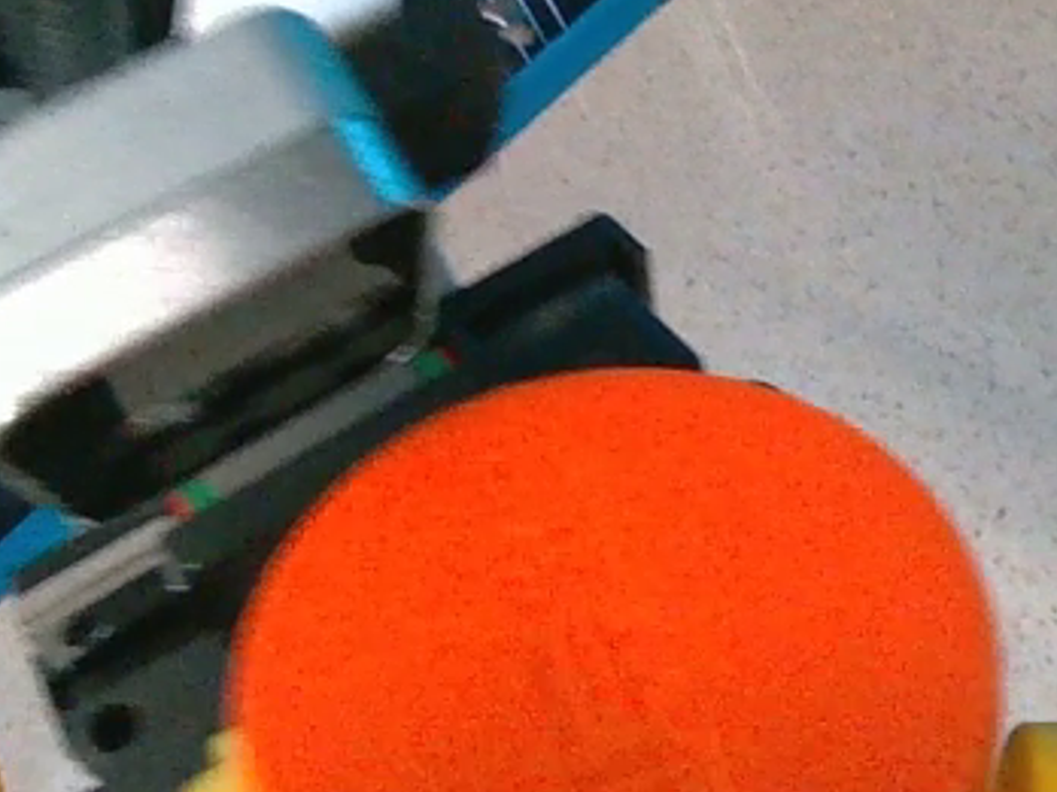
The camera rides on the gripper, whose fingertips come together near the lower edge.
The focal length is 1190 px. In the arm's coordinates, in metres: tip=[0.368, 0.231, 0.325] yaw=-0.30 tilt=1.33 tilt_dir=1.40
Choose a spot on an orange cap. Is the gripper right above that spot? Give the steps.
Orange cap: pixel (618, 675)
Going straight down, the gripper lands at: (496, 787)
Gap right in the image ≈ 0.017 m
Gap up in the image ≈ -0.003 m
Image right, in the arm's axes = (cos(yaw), sin(yaw)) = (cos(-0.30), sin(-0.30)) = (0.955, -0.296)
Image up, in the arm's axes = (-sin(yaw), cos(yaw)) = (0.296, 0.955)
Move = gap right · image right + gap up · image up = 0.017 · (0.955, -0.296) + (-0.003) · (0.296, 0.955) = (0.015, -0.008) m
Goal = tip + move = (0.368, 0.231) + (0.015, -0.008) = (0.383, 0.223) m
Length of the move = √(0.015² + (-0.008)²) = 0.017 m
Lined up (within 0.02 m)? 0.017 < 0.02, so yes
